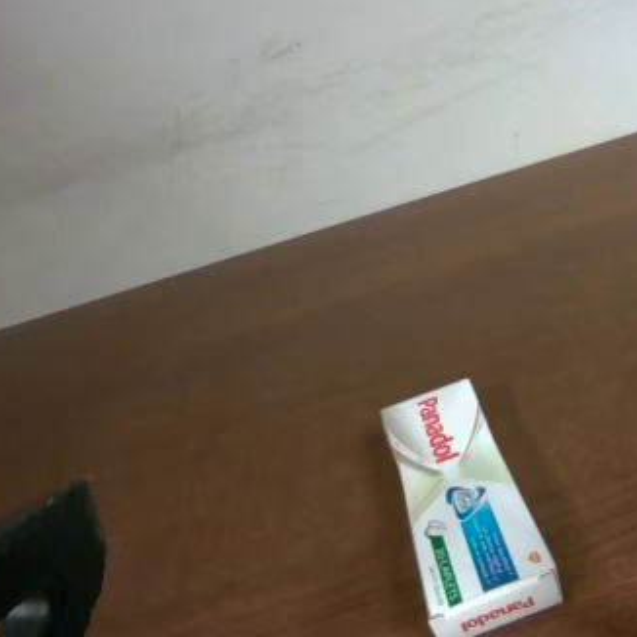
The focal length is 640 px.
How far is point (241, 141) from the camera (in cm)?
58.4
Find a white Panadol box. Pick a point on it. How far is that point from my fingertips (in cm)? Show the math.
Where the fingertips would meet: at (408, 511), depth ~ 9.5 cm
White Panadol box: at (483, 557), depth ~ 24.7 cm
Ahead = object depth - fingertip depth = 24.7 - 9.5 = 15.2 cm
Right of the fingertips ~ 2.8 cm
Down from the fingertips ~ 7.2 cm
Distance = sqrt(ahead**2 + right**2 + down**2) = sqrt(15.2**2 + 2.8**2 + 7.2**2) = 17.1 cm
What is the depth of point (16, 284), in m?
0.629
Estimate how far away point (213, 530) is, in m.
0.337
